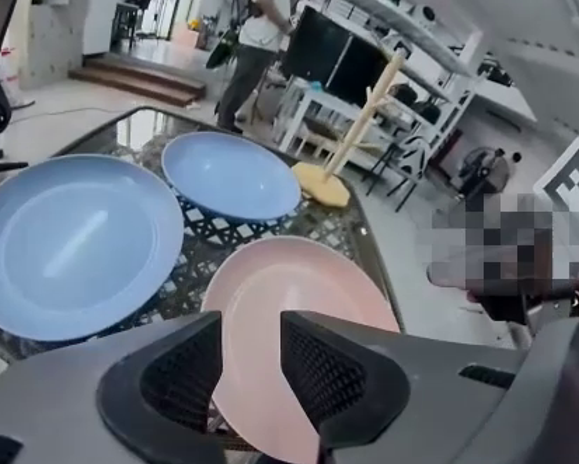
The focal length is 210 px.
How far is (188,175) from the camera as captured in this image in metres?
0.315

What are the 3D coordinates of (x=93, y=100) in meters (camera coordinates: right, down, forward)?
(-1.902, -1.291, 1.294)

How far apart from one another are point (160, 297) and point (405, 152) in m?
2.427

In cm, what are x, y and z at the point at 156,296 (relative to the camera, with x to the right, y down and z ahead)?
(-14.0, 7.4, 19.8)

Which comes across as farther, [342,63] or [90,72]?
[90,72]

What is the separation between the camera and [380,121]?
92.68 inches

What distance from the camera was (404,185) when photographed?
3.064 meters

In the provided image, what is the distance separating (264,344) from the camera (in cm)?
21.4

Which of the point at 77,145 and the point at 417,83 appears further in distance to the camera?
the point at 417,83

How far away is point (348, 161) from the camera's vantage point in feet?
9.267

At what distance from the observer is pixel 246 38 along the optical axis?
118.4 cm

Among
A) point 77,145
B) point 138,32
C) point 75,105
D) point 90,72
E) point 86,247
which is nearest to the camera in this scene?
point 86,247

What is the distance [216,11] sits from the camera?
13.708ft

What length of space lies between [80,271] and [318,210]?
1.365 feet

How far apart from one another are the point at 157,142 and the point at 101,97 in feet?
7.423

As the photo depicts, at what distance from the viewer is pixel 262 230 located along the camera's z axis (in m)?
0.343

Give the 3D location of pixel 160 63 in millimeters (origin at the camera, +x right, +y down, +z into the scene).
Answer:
(-1685, -2303, 2009)

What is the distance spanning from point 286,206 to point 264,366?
0.755ft

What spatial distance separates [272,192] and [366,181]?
255.2 cm

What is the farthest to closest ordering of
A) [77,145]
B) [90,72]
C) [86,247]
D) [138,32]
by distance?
[138,32] > [90,72] > [77,145] > [86,247]

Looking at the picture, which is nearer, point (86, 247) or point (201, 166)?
point (86, 247)

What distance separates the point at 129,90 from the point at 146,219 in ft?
8.812

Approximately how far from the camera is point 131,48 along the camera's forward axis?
220.0 centimetres
